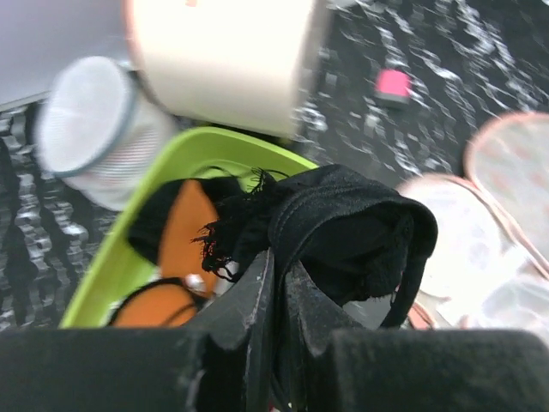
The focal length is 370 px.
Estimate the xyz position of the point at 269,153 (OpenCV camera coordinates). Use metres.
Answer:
(-0.006, -0.067, 0.471)

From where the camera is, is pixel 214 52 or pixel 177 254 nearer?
pixel 214 52

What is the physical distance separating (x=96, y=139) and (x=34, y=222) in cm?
21.1

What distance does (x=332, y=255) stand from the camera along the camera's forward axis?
0.165 metres

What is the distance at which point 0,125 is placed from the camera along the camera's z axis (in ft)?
1.950

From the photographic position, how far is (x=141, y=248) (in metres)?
0.482

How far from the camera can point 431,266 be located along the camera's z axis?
18.89 inches

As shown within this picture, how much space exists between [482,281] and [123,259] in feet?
1.522

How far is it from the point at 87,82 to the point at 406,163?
0.438 meters

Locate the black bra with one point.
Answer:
(348, 219)

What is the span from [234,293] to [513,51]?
0.656 metres

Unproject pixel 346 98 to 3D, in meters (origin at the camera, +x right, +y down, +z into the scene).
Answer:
(0.111, -0.164, 0.563)

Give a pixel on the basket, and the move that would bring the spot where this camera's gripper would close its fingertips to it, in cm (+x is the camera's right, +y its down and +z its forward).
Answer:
(185,163), offset (-12.2, -7.8, 35.7)

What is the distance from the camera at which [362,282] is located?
0.176 metres

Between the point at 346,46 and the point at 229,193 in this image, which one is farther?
the point at 346,46

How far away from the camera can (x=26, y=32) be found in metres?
0.524

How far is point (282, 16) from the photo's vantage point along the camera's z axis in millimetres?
328

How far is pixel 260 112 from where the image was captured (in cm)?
40.8

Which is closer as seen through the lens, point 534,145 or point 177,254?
point 177,254
